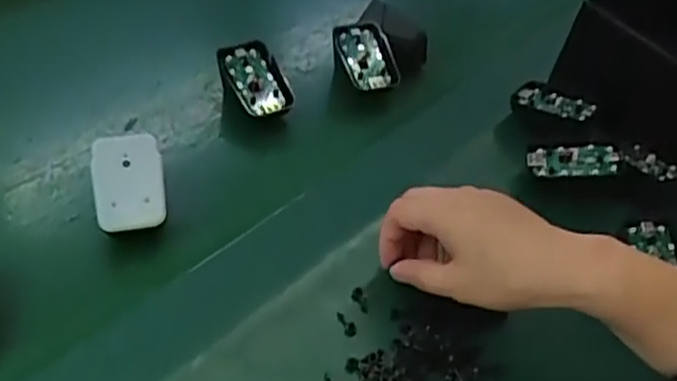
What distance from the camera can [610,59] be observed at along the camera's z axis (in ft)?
1.807

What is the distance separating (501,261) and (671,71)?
11.50 inches

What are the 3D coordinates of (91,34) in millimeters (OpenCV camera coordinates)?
(-265, -168, 769)

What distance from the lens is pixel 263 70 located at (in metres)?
0.557

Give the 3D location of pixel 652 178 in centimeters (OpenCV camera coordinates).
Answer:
(22.3, -0.9, 50.7)

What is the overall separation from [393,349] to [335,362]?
0.119ft

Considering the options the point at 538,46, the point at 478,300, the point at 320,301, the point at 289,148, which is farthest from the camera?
the point at 538,46

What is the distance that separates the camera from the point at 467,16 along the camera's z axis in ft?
1.828

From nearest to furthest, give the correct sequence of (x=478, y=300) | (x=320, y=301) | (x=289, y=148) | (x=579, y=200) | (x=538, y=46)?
(x=478, y=300)
(x=320, y=301)
(x=579, y=200)
(x=289, y=148)
(x=538, y=46)

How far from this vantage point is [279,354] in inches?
16.28

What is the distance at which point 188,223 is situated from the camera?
0.467 meters

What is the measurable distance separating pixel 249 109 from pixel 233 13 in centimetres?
49.8

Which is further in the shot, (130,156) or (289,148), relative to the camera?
(289,148)

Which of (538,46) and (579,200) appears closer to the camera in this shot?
(579,200)

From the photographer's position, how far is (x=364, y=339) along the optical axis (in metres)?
0.427

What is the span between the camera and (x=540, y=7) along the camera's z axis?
0.638 metres

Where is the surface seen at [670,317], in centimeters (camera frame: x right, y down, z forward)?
(16.8, 6.4, 36.0)

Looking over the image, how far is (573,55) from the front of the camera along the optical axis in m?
0.552

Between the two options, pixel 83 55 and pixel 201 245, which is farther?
pixel 83 55

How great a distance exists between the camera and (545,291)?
37.8 cm

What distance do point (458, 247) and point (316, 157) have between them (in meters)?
0.206

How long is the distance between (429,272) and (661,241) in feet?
0.556

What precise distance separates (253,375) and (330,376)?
4.4cm
